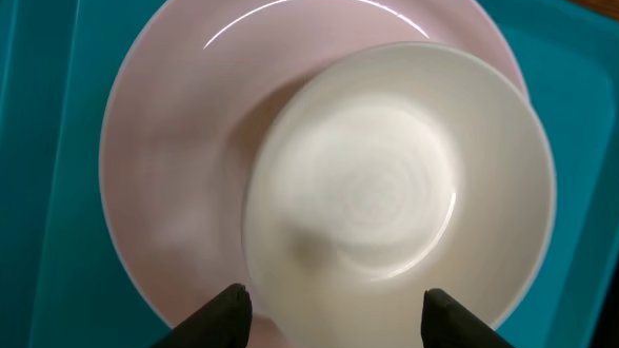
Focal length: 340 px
[request] whats the distance gripper tips -> the white bowl located at (x=395, y=191)
In millimetres, please. Just the number.
[reply] 87
[request] Any pale pink plate in view? (Y/N)
[reply] Y
